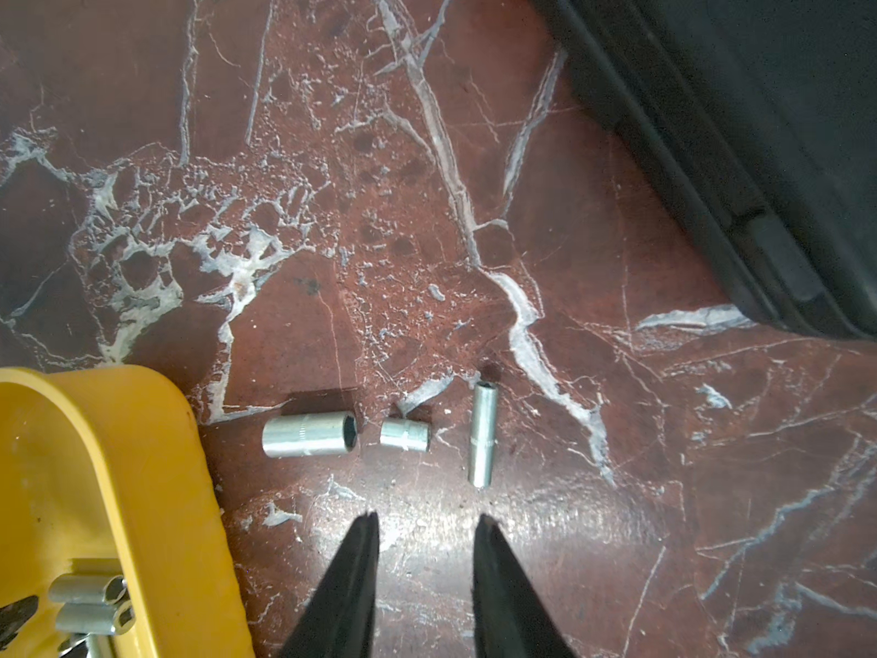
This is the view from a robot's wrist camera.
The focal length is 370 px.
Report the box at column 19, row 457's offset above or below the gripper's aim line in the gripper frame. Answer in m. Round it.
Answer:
0.09 m down
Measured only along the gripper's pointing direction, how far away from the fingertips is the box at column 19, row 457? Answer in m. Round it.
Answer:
0.11 m
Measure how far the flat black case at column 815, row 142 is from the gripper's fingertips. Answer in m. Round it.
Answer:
0.14 m
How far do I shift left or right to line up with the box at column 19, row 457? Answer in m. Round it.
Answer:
0.26 m to the left
